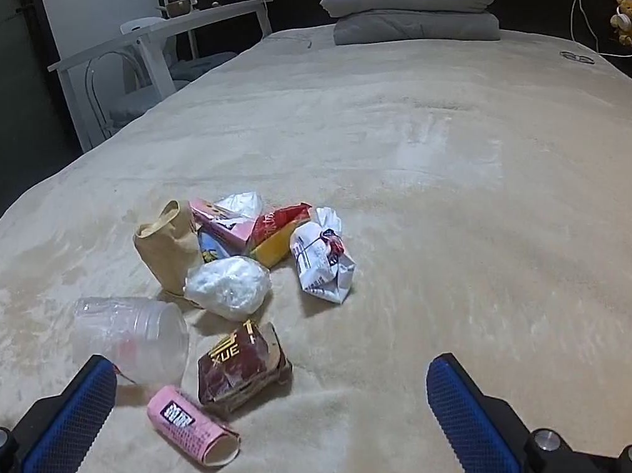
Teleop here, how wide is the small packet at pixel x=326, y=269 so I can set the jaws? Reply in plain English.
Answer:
To grasp the small packet at pixel x=326, y=269, the gripper must open about 3.7 centimeters.
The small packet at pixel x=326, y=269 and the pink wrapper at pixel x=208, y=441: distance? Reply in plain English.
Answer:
The real-world distance between the small packet at pixel x=326, y=269 and the pink wrapper at pixel x=208, y=441 is approximately 13.7 centimeters.
